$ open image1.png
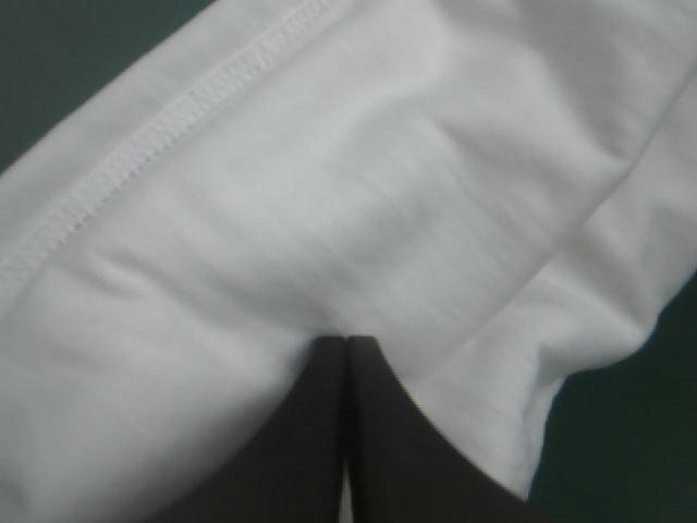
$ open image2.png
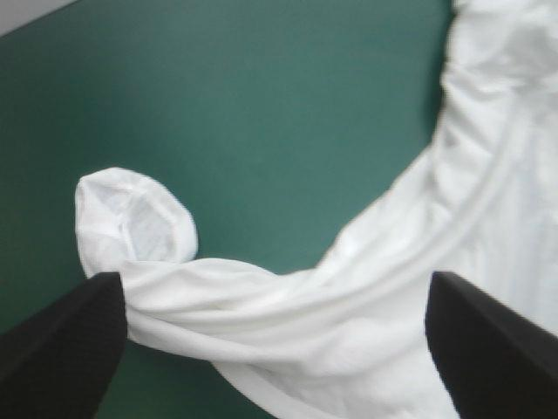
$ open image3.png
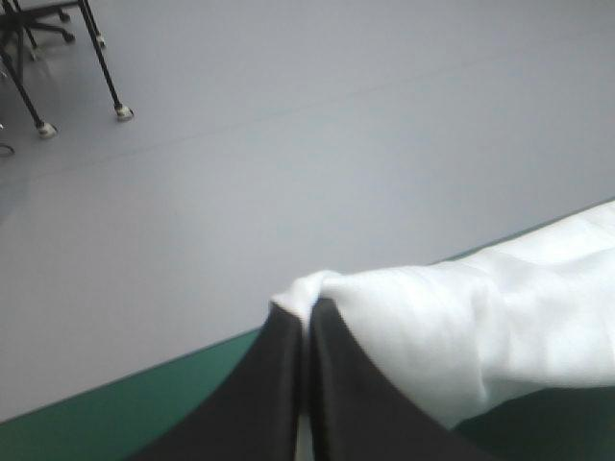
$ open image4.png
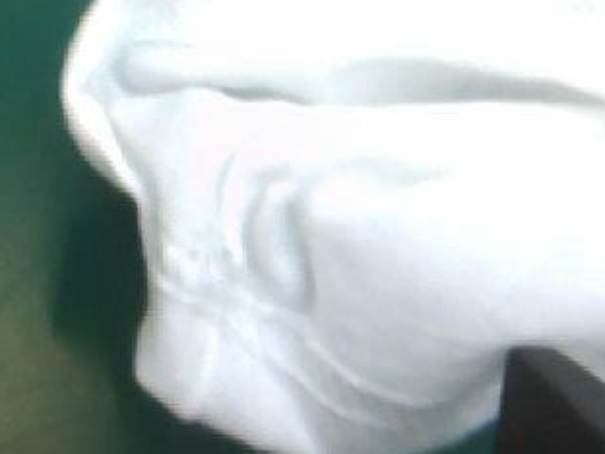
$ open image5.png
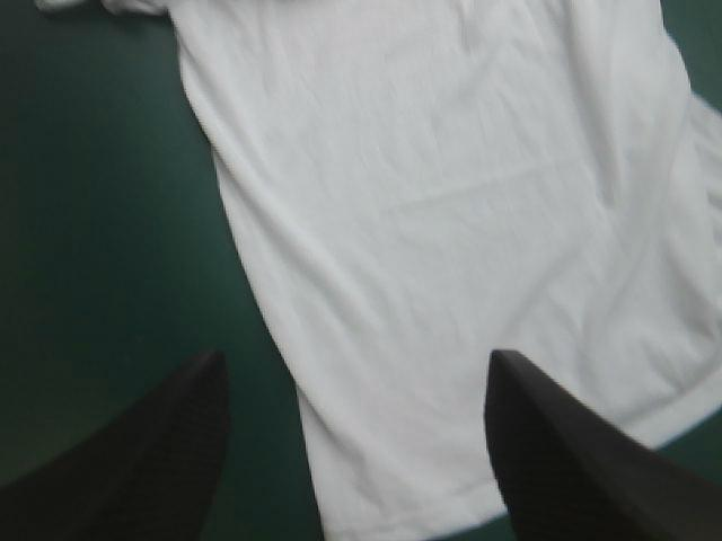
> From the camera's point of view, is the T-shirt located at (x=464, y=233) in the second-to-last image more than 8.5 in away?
nope
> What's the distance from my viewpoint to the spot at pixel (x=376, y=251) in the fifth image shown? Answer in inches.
~13.9 in
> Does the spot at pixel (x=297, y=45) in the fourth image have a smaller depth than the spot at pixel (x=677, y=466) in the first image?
yep
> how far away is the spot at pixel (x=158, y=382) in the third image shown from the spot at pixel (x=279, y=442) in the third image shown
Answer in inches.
~18.4 in
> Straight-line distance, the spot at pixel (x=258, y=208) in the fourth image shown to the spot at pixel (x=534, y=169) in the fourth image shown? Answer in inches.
~1.4 in
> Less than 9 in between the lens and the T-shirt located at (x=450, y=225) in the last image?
nope
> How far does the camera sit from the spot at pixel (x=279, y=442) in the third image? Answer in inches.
~2.5 in
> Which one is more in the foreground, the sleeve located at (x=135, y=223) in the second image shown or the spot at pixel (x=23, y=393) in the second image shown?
the spot at pixel (x=23, y=393) in the second image shown
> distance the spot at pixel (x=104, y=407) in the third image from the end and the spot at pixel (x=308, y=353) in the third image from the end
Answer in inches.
~17.4 in
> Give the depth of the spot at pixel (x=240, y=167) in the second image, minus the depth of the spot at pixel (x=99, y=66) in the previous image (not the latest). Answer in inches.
10.0 in
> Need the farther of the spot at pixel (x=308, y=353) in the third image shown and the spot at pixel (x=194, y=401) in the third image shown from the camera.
the spot at pixel (x=194, y=401) in the third image shown
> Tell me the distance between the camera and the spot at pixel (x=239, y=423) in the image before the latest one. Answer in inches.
~5.0 in
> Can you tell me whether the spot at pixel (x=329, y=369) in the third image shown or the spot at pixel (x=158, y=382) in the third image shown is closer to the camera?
the spot at pixel (x=329, y=369) in the third image shown
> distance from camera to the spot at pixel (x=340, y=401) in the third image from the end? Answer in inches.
~2.9 in
